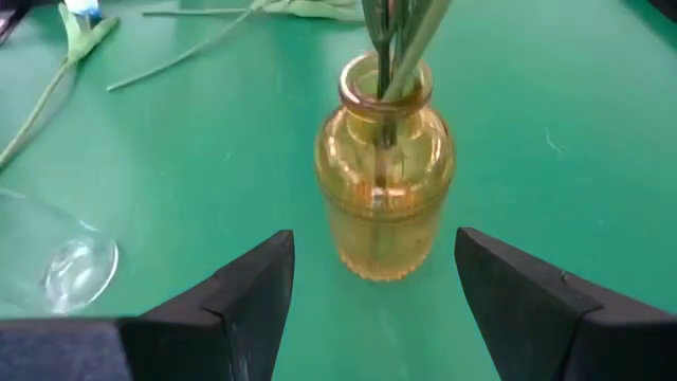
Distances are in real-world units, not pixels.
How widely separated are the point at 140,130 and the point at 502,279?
33.4 centimetres

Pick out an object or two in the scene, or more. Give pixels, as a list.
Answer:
- squat amber ribbed glass vase (385, 196)

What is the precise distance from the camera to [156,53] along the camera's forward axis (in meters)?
0.38

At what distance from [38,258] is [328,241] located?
0.711 feet

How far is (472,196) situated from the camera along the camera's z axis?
0.24 metres

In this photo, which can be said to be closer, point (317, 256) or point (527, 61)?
point (317, 256)

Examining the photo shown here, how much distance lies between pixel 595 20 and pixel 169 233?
16.73 inches

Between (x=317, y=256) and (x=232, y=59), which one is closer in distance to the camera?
(x=317, y=256)

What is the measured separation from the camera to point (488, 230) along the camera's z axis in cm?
22.0

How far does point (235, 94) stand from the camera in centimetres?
32.7

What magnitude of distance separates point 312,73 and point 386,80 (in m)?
0.23

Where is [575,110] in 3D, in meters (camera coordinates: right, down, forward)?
(0.188, -0.063, 0.266)

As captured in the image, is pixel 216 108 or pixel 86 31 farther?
pixel 86 31

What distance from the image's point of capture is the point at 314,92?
0.32 meters

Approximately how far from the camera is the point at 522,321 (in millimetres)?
73

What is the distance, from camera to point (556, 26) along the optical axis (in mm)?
325

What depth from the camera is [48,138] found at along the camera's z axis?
32.5 centimetres

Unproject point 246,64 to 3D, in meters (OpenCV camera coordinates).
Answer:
(-0.095, -0.131, 0.353)
